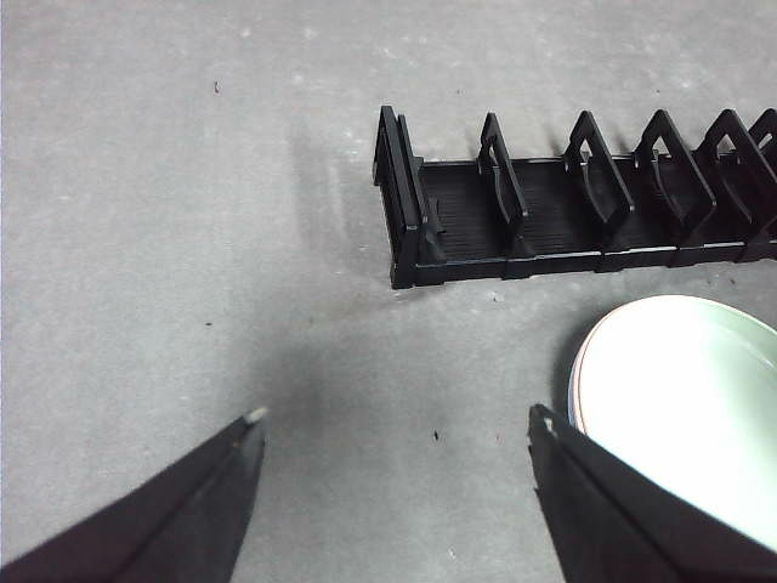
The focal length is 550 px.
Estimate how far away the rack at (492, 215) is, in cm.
46.3
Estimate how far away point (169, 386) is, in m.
0.372
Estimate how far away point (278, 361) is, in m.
0.389
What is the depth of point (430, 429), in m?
0.378
